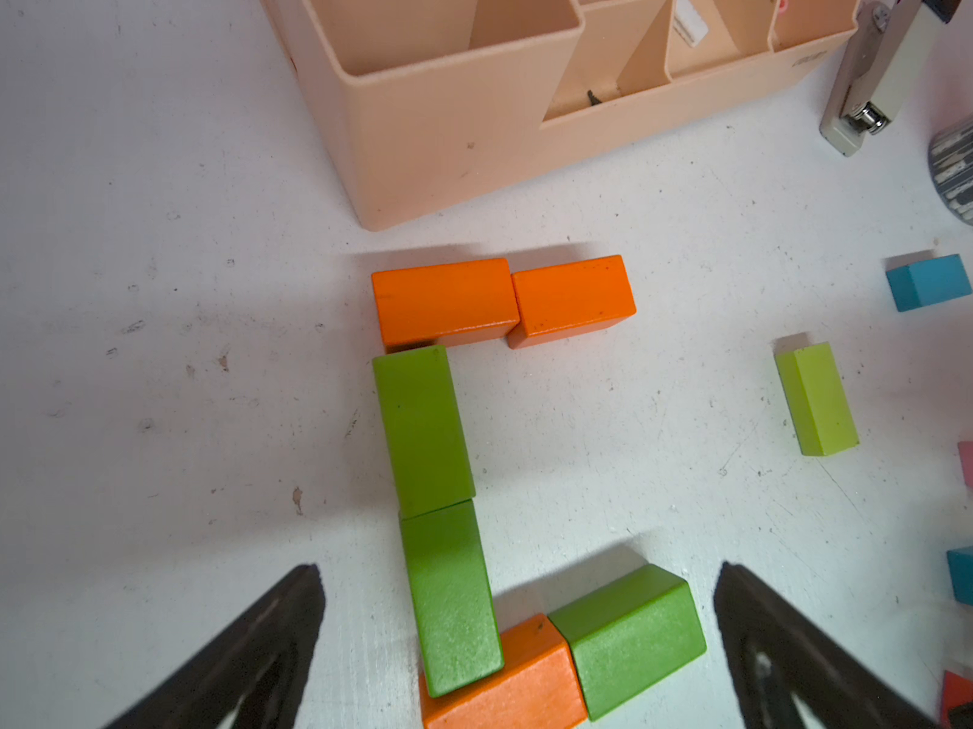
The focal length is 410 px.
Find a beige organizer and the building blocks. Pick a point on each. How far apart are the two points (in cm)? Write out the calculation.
Beige organizer: at (433, 144), depth ≈ 15.0 cm
Building blocks: at (421, 430), depth ≈ 15.9 cm
Gap across the image ≈ 10.0 cm
Depth gap = 15.9 - 15.0 = 0.9 cm
Total distance = sqrt(gap across the image^2 + depth gap^2) = sqrt(10.0^2 + 0.9^2) = 10.0 cm
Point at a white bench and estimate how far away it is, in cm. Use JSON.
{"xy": [118, 314], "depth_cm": 16.2}
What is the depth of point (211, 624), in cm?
15.3
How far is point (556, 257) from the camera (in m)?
0.219
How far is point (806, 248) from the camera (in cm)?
27.2
